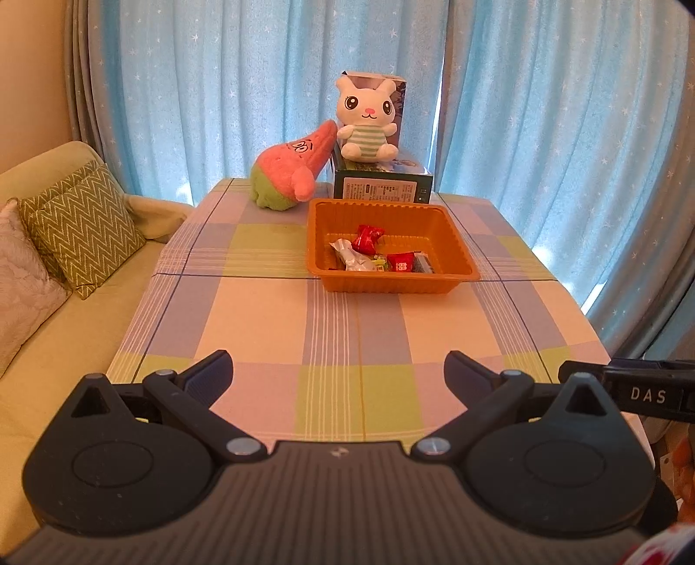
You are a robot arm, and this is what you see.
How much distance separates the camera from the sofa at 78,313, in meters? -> 0.81 meters
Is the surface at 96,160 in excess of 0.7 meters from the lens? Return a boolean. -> true
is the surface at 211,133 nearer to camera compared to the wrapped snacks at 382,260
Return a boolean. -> false
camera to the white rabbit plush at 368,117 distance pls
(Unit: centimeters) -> 58 centimeters
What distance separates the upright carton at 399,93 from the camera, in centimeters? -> 63 centimeters
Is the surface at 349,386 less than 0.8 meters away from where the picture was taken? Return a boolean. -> true
